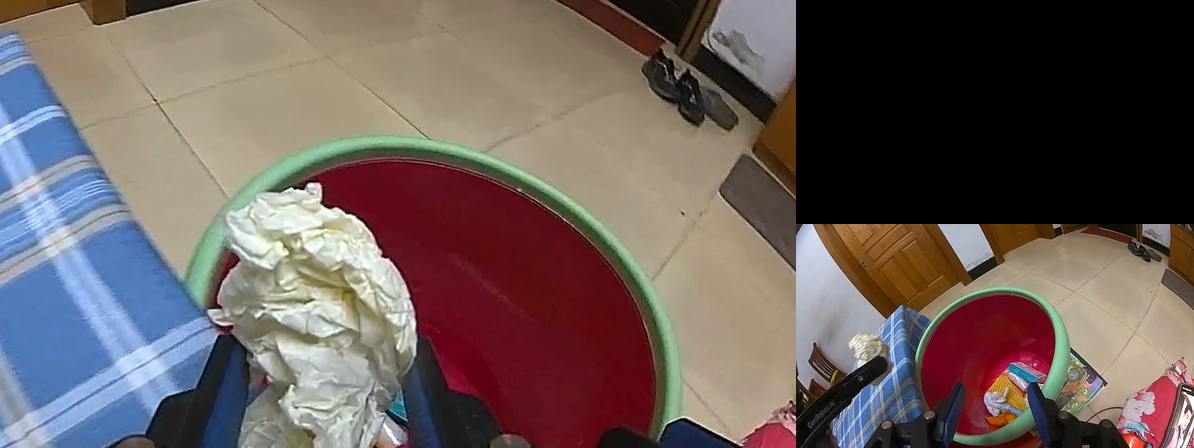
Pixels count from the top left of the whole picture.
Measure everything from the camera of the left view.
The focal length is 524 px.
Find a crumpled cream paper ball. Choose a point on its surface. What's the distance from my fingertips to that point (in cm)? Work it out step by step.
Where the fingertips would meet: at (331, 354), depth ≈ 13.1 cm
Crumpled cream paper ball: at (322, 327), depth ≈ 10.0 cm
Ahead = object depth - fingertip depth = 10.0 - 13.1 = -3.1 cm
Right of the fingertips ≈ -0.2 cm
Down from the fingertips ≈ -1.4 cm
Distance = √(ahead² + right² + down²) = √((-3.1)² + (-0.2)² + (-1.4)²) = 3.4 cm
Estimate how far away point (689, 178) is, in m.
1.314
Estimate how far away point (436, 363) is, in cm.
10.4
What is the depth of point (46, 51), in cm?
125.9
